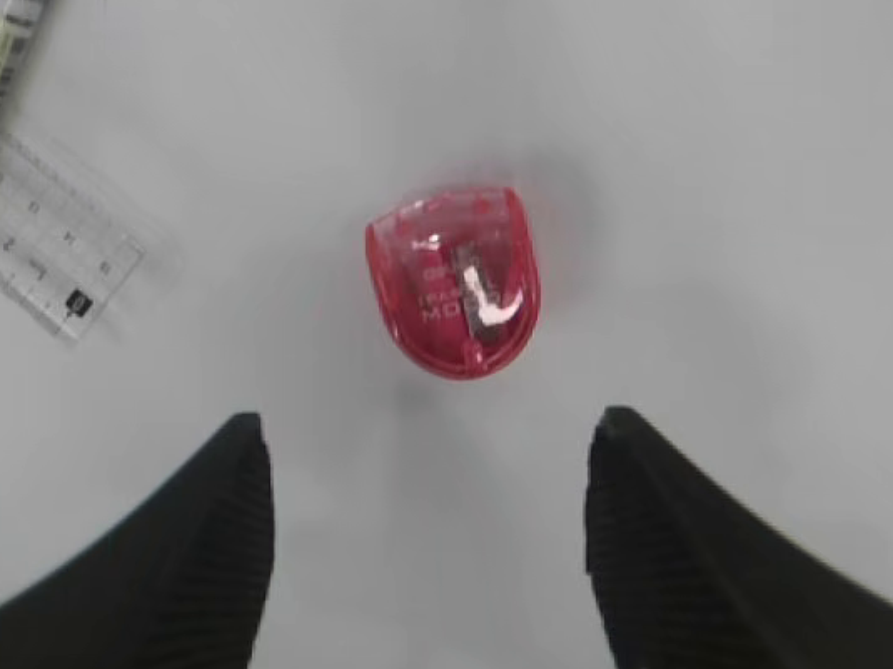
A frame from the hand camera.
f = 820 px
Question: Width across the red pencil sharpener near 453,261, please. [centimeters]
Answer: Best guess: 3.6cm.

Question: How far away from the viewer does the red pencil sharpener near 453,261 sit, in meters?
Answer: I'd say 0.180m.

